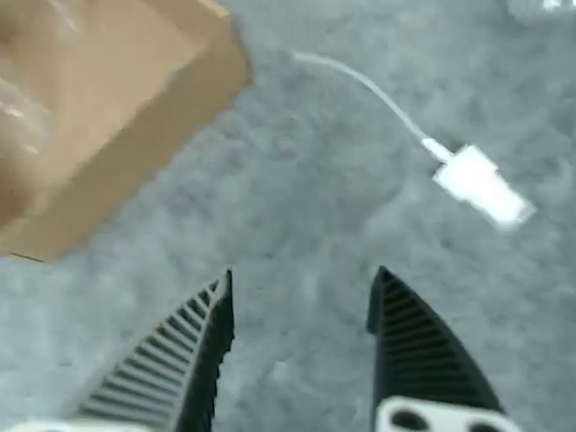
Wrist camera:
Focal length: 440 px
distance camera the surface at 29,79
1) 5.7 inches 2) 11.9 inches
2
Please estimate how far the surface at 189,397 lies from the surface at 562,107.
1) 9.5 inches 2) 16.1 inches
1
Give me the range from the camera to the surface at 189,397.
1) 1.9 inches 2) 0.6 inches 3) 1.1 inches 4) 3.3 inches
4
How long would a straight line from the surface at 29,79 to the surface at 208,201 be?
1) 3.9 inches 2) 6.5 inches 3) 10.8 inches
2
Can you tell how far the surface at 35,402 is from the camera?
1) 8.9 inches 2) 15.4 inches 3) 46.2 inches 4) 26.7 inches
1
